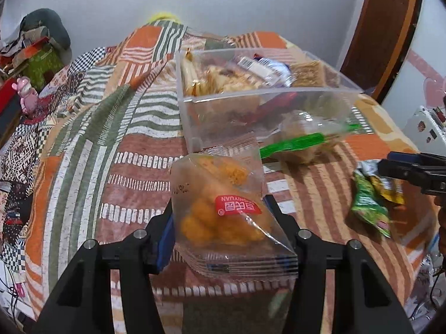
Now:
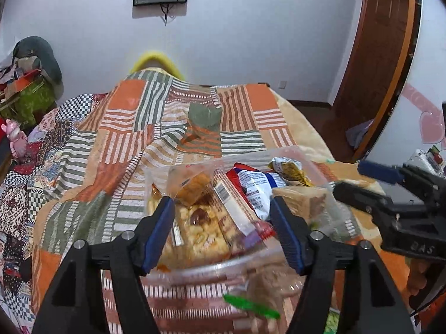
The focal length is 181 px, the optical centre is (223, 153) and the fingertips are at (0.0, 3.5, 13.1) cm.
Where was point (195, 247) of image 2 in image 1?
[226, 85]
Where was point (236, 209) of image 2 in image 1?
[261, 67]
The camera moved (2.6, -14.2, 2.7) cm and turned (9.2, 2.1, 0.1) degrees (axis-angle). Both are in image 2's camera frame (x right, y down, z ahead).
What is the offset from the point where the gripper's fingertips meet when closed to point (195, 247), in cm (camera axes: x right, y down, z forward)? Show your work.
Same point in image 1: (226, 85)
Lens distortion: too large to triangulate
Depth ≈ 17.1 cm
Right of the camera ≈ -3.0 cm
Down from the camera ≈ 10.0 cm
From the fingertips = (right, down, depth) - fingertips = (-3.0, 10.0, 17.1) - (0.0, 3.5, 13.1) = (-3.0, 6.5, 4.0) cm
Between the fingers? no
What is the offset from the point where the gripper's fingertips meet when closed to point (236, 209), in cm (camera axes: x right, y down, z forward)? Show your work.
Same point in image 1: (261, 67)
Lens distortion: too large to triangulate
Depth ≈ 20.4 cm
Right of the camera ≈ 1.6 cm
Down from the camera ≈ 6.6 cm
From the fingertips = (right, down, depth) - fingertips = (1.6, 6.6, 20.4) - (0.0, 3.5, 13.1) = (1.6, 3.1, 7.3) cm
Between the fingers? no
